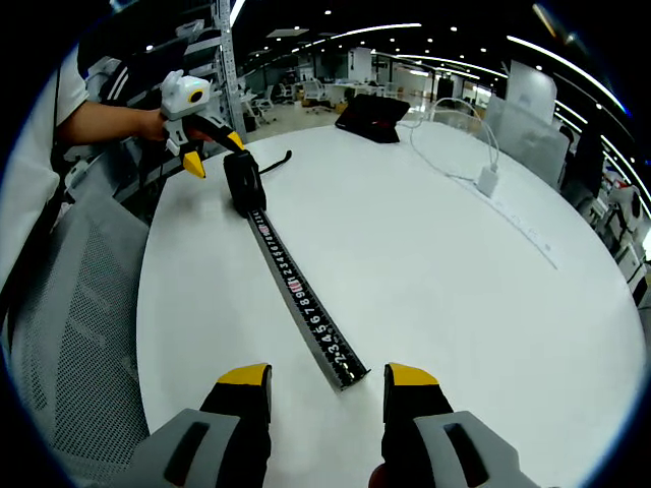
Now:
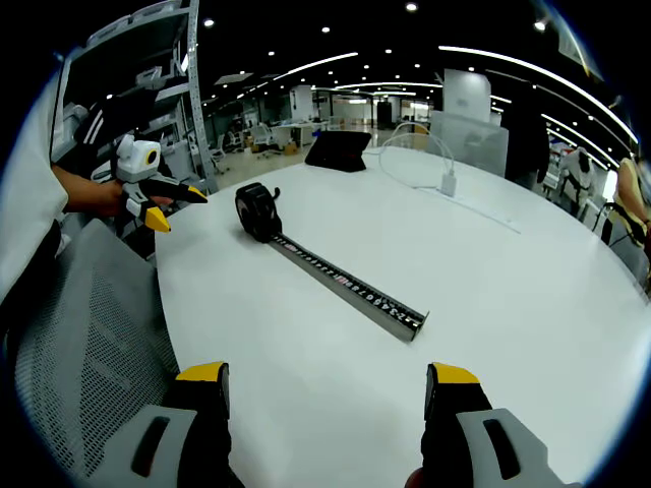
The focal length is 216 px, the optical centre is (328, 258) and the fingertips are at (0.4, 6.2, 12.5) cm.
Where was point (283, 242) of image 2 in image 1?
[260, 221]
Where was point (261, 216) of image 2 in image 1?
[247, 185]
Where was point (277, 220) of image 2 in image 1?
[260, 193]
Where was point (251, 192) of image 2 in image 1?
[241, 159]
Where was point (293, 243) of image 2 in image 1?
[269, 224]
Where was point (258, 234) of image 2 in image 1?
[241, 206]
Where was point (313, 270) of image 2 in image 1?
[273, 264]
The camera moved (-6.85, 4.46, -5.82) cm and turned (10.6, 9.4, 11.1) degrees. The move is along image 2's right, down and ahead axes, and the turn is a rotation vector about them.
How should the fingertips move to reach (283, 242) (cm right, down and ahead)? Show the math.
In image 1: (260, 221)
Lens distortion: small
Without the rotation = (260, 221) rotated by (-10.6, -9.4, -11.1) degrees = (217, 278)
Shift in x = 217 - 283 = -66 px
Pixels from centre = 217 - 328 = -111 px
Depth = (focal length · move right - pixels from centre · move ahead) / shift = (216 · (-6.85) - (-111) · (-5.82)) / (-66) = (-1479.6 - 646.02) / (-66) = -2125.62 / (-66) = 32.2 cm
Right of the camera ≈ -6.9 cm
Down from the camera ≈ -2.4 cm
From the fingertips = (right, down, depth) - fingertips = (-6.9, -2.4, 32.2) - (0.4, 6.2, 12.5) = (-7.3, -8.6, 19.7) cm
If I closed now, would that point be between the fingertips? no
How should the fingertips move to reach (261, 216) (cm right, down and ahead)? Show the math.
In image 1: (247, 185)
Lens distortion: too large to triangulate
Depth by eye ≈ 30.9 cm
Right of the camera ≈ -10.1 cm
Down from the camera ≈ -6.4 cm
From the fingertips = (right, down, depth) - fingertips = (-10.1, -6.4, 30.9) - (0.4, 6.2, 12.5) = (-10.5, -12.6, 18.4) cm
If I closed now, would that point be between the fingertips? no
